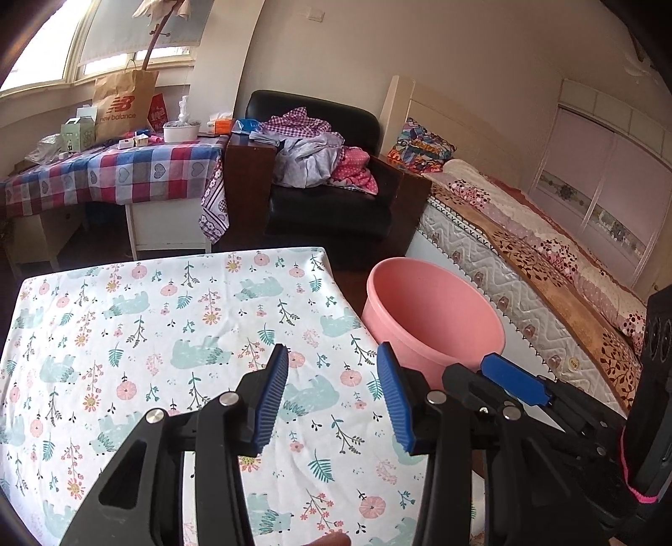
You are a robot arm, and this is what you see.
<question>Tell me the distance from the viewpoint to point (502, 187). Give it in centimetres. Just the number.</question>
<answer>147.6</answer>
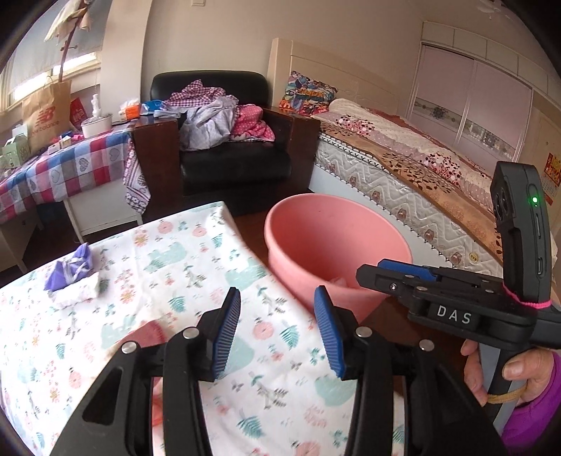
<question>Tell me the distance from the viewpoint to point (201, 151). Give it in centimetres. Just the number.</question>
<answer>88.1</answer>
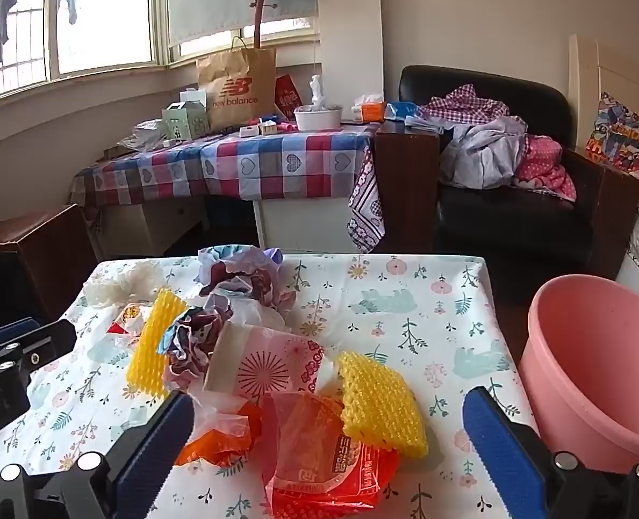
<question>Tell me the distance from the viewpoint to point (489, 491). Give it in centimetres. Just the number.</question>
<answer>14.6</answer>
